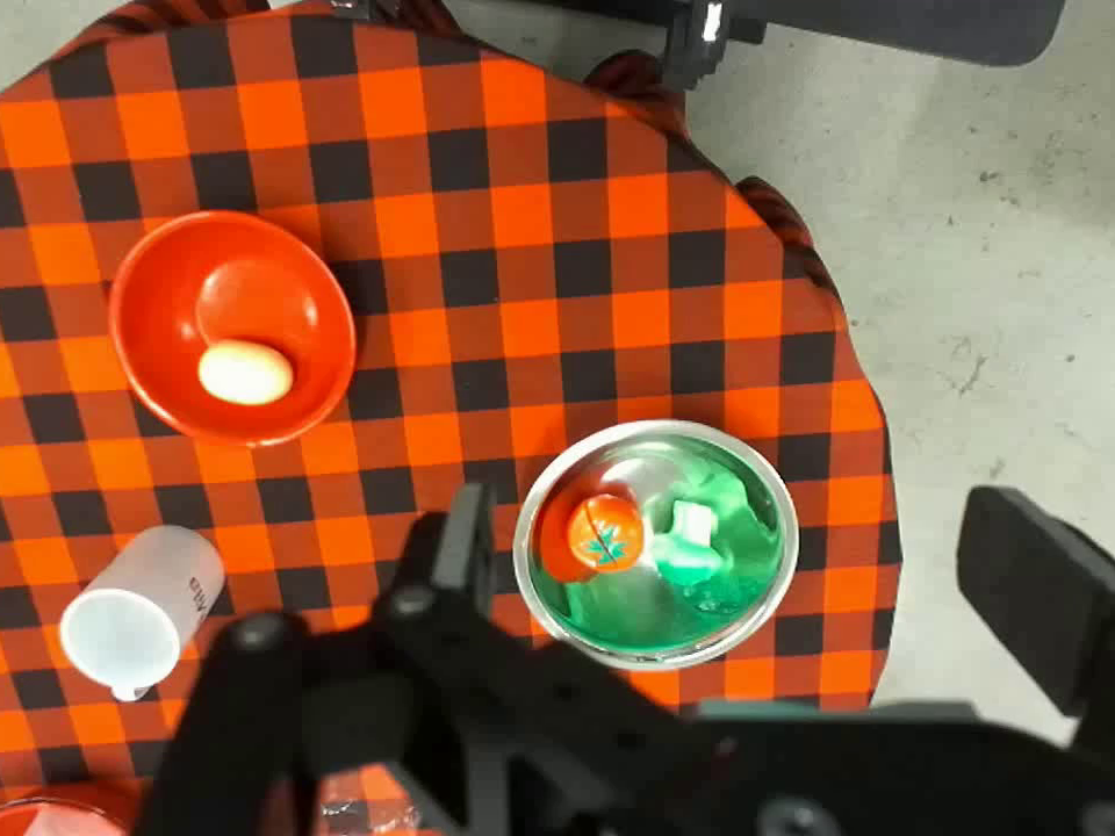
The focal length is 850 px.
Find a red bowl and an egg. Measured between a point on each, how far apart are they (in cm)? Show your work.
Red bowl: at (254, 290), depth ≈ 61.3 cm
Egg: at (246, 374), depth ≈ 58.6 cm
Gap across the image ≈ 6.2 cm
Depth gap = 61.3 - 58.6 = 2.7 cm
Distance = √(gap across the image² + depth gap²) = √(6.2² + 2.7²) = 6.8 cm
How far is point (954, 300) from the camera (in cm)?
129.7
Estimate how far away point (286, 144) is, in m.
0.58
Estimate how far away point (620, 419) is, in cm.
64.6
